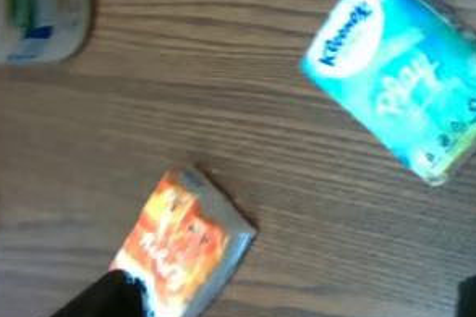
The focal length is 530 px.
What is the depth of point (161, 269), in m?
0.252
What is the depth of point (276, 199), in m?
0.258
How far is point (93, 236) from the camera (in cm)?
32.0
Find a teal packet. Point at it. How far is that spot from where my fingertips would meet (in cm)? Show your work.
Where the fingertips would meet: at (310, 300), depth: about 9.5 cm
Teal packet: at (403, 67), depth: about 19.0 cm
Forward = object depth - fingertip depth = 19.0 - 9.5 = 9.5 cm
Right of the fingertips: about 3.4 cm
Down from the fingertips: about -4.9 cm
Total distance = sqrt(forward^2 + right^2 + down^2) = sqrt(9.5^2 + 3.4^2 + (-4.9)^2) = 11.2 cm
